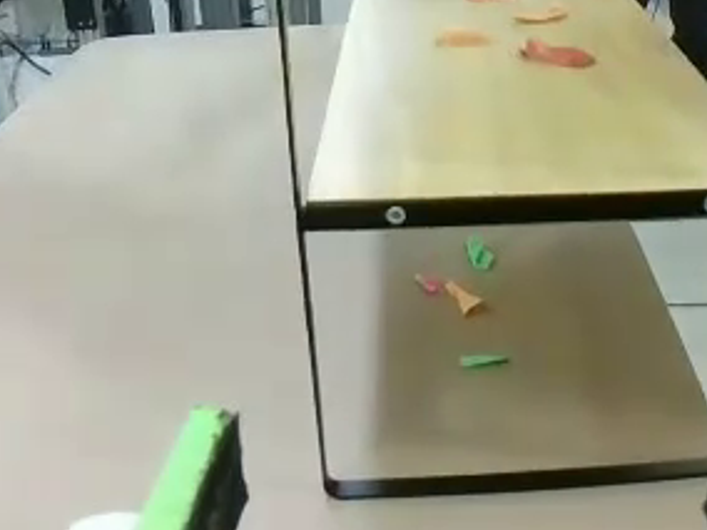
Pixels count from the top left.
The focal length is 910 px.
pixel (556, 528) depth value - 38.0 centimetres.
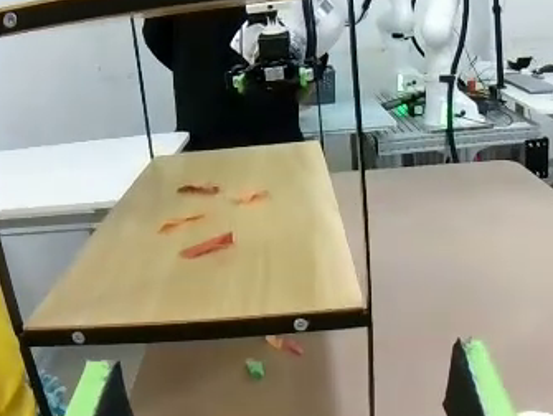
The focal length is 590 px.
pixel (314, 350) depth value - 56.3 centimetres.
